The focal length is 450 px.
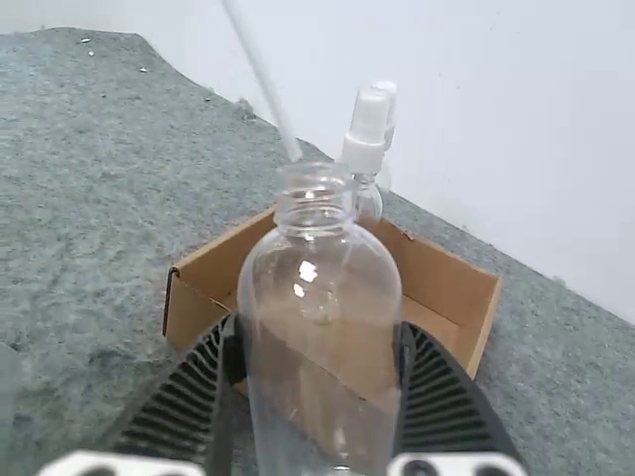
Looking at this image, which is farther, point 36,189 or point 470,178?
point 470,178

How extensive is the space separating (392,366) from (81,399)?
158mm

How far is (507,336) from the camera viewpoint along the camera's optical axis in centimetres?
32.4

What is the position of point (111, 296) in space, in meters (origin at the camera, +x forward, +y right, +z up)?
(0.254, -0.122, -0.032)

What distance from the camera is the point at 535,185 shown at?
1.559 feet

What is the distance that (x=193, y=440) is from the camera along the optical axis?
86 millimetres

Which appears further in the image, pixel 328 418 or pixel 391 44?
pixel 391 44

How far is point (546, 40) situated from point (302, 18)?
0.901ft

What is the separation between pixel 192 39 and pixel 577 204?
1.728ft

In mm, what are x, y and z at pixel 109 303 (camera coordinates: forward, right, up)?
(249, -120, -36)

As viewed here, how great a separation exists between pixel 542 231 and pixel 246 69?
0.417 m

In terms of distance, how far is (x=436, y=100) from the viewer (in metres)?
0.505

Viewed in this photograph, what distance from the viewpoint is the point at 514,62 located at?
45.1cm

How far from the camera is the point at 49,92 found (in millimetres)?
431

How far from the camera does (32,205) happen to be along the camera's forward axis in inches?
11.82

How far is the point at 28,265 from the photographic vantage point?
0.259 meters

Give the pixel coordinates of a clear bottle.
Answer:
[320, 318]
